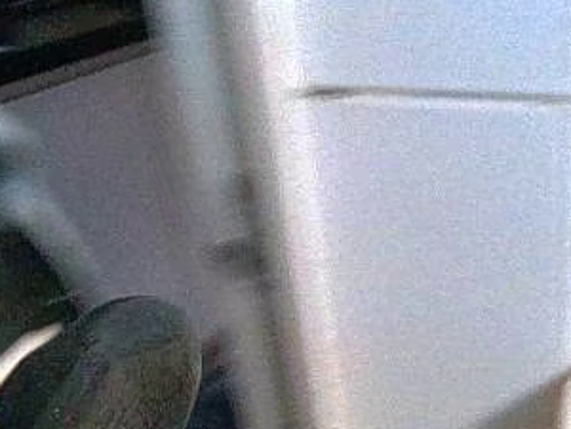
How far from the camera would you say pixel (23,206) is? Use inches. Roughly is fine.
Around 13 in.
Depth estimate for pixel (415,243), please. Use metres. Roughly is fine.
It's roughly 0.34 m from the lens.
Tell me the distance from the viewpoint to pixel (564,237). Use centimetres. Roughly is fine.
Close to 31 cm.
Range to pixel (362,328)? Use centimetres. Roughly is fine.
I'd estimate 37 cm.
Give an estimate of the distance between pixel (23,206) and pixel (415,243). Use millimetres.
~164 mm
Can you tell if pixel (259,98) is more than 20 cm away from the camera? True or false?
True
